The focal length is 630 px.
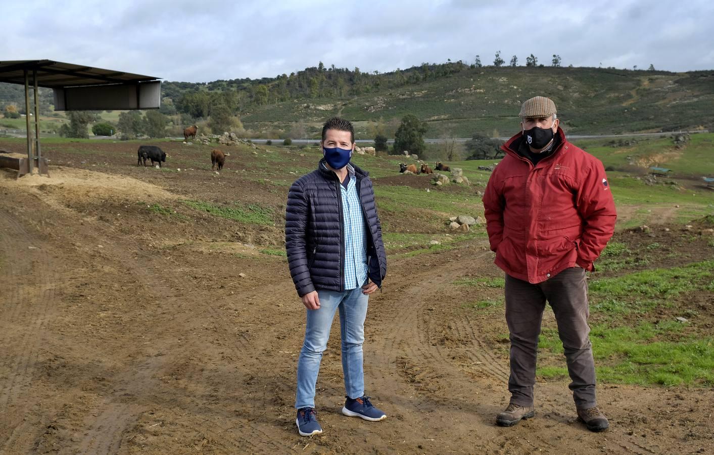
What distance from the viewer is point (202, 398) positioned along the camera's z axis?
5.17m

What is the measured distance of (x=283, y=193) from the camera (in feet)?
68.2

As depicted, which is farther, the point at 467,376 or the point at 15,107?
the point at 15,107

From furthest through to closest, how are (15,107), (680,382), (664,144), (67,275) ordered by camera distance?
(15,107)
(664,144)
(67,275)
(680,382)

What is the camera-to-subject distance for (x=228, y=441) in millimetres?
4254

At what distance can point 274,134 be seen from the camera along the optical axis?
73.2 m

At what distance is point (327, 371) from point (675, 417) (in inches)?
114

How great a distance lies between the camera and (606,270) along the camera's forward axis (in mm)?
10516

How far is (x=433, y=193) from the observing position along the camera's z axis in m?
25.0

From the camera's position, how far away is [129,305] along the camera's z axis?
28.9 ft

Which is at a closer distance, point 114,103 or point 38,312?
point 38,312

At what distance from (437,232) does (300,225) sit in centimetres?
1507

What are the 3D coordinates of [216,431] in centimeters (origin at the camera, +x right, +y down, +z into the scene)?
(-98, 142, 442)

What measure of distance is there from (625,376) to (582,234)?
2.19 m

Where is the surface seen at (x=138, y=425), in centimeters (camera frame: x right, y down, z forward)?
(-157, 142, 456)

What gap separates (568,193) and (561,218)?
173 mm

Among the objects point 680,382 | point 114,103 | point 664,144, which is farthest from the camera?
point 664,144

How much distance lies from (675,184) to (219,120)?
38740mm

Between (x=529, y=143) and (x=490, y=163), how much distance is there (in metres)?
39.7

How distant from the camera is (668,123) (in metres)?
71.1

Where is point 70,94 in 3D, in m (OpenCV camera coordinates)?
(-9.11, -4.23, 20.19)

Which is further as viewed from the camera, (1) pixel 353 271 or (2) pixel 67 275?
(2) pixel 67 275

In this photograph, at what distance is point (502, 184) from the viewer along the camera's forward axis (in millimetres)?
4422
